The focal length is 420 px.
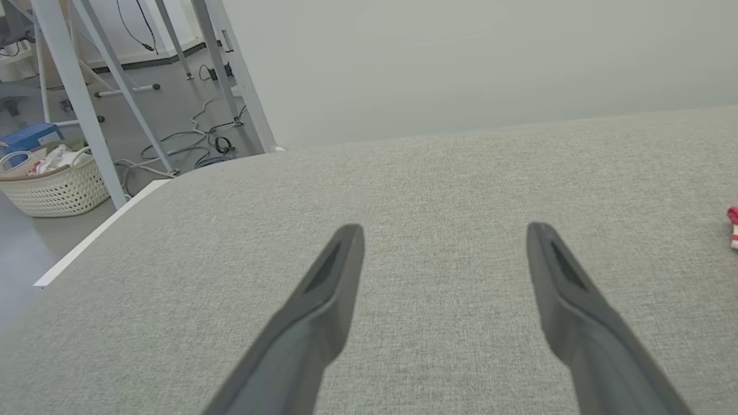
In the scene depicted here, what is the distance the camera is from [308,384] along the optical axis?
0.242 ft

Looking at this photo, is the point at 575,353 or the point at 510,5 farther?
the point at 510,5

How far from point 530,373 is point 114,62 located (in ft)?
4.834

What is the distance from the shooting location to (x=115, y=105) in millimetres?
2395

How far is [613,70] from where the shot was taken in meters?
0.574

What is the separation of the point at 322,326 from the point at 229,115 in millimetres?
1923

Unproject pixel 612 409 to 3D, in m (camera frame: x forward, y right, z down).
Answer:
(0.058, 0.037, 0.031)

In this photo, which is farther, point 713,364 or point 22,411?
point 22,411

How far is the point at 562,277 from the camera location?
0.267 ft

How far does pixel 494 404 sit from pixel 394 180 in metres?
0.222

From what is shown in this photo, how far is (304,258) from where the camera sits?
30.8 cm

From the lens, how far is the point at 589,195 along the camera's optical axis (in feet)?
0.952

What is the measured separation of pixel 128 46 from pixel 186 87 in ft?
1.363

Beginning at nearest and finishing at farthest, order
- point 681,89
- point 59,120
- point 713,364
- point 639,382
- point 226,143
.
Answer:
point 639,382
point 713,364
point 681,89
point 226,143
point 59,120

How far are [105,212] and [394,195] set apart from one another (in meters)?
1.306

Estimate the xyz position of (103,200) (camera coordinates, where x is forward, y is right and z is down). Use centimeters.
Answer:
(140.1, -82.7, -2.3)

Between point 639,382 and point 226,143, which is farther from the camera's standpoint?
point 226,143

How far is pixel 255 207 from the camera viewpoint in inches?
15.35

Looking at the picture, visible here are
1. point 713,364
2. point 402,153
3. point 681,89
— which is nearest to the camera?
point 713,364

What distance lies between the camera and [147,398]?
24.6cm

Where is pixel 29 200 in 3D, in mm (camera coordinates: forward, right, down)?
(1355, -1018, -22)

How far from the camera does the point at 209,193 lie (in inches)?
17.54

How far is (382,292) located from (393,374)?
5.8 cm
